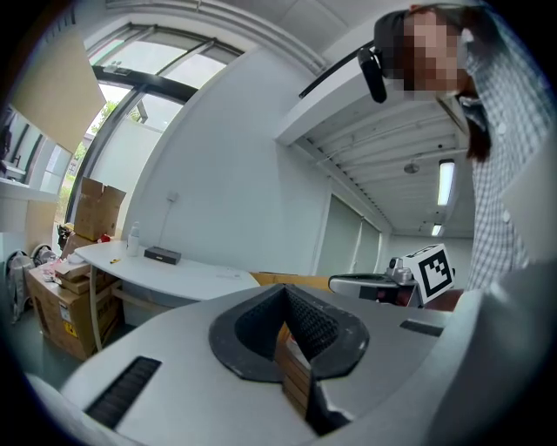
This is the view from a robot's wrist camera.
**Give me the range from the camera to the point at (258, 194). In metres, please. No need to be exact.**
Estimated at 1.4 meters.

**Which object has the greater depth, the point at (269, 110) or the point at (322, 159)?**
The point at (322, 159), it's more distant.

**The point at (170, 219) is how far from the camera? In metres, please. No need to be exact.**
It's 1.0 meters away.

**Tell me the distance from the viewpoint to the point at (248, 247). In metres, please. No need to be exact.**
I'd say 1.4 meters.

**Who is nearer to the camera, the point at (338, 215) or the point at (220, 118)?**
That's the point at (220, 118).

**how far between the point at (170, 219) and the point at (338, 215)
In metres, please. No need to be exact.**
~2.7 meters

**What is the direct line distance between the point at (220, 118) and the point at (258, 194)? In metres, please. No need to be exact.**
Close to 1.0 meters.

